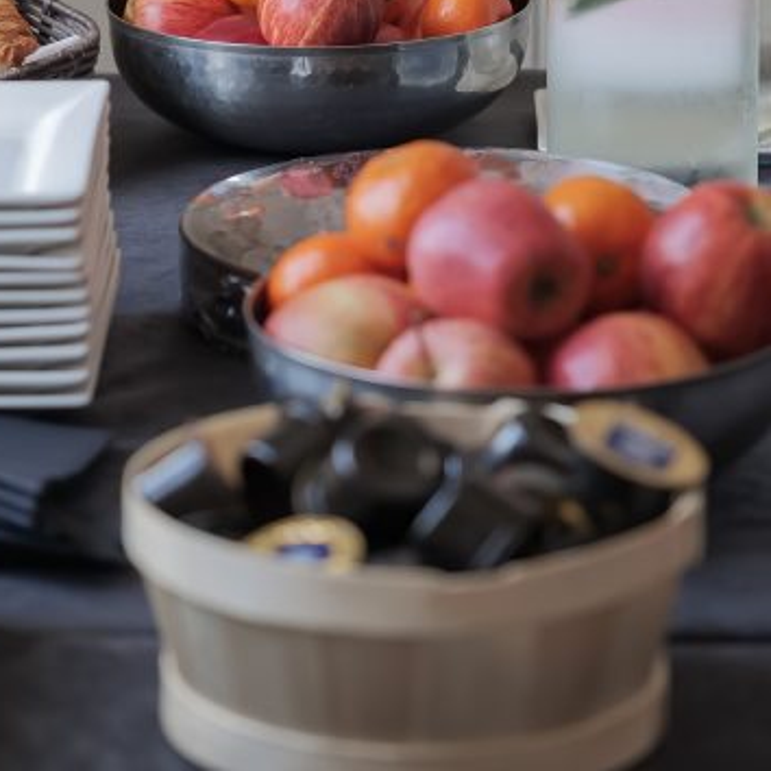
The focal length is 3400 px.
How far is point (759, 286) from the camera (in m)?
1.485
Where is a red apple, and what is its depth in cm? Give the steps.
Pixel: (499, 260)
Endpoints: (417, 221), (584, 301)
Size in the image = sqrt((584 - 417)^2 + (301 - 221)^2) = 185 px
Physical size: about 8.0 cm
Distance from the camera = focal length * physical size / size in the image = 3400 * 8.0 / 185 = 147.0 cm
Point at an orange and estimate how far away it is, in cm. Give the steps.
Pixel: (606, 234)
Endpoints: (584, 177), (630, 306)
Size in the image = sqrt((630 - 584)^2 + (306 - 177)^2) = 137 px
Physical size: about 6.1 cm
Distance from the camera = focal length * physical size / size in the image = 3400 * 6.1 / 137 = 151.4 cm
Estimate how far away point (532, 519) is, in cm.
127.3
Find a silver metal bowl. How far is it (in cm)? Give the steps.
Pixel: (319, 83)
Endpoints: (127, 83), (519, 70)
Size in the image = sqrt((519 - 127)^2 + (83 - 70)^2) = 392 px
Physical size: about 23.1 cm
Distance from the camera = focal length * physical size / size in the image = 3400 * 23.1 / 392 = 200.4 cm
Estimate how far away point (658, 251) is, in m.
1.496
